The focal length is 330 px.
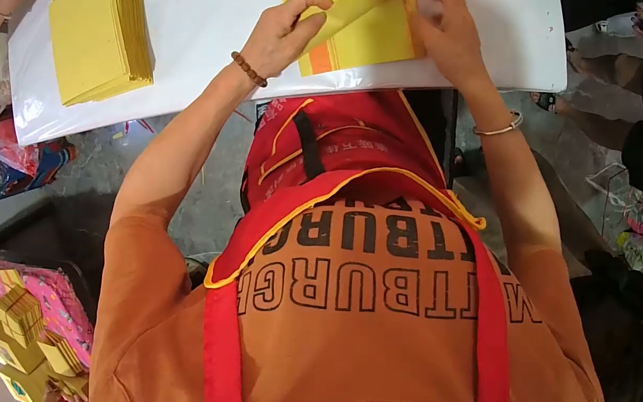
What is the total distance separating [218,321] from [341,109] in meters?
0.39

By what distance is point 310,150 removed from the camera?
1.493ft

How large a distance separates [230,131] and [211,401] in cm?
128.2

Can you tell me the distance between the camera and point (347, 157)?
415mm

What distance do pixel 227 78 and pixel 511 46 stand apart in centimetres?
35.8

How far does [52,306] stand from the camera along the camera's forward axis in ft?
2.52

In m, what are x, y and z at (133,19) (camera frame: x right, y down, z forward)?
(-0.250, -0.246, 0.334)

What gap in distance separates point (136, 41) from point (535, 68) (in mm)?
542

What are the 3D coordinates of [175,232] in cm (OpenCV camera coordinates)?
(-76.2, 16.9, 158.8)

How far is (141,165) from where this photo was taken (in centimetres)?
29.5

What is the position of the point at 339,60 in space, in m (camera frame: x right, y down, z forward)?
(0.024, -0.169, 0.367)

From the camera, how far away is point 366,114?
48.2 centimetres

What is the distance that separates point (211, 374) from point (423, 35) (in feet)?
1.16

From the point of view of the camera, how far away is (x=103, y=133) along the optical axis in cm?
144.9

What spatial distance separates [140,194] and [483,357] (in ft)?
1.04

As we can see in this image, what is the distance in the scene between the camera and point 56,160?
1.35 metres

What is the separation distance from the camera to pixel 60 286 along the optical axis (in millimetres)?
766

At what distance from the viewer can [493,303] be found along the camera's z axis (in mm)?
175
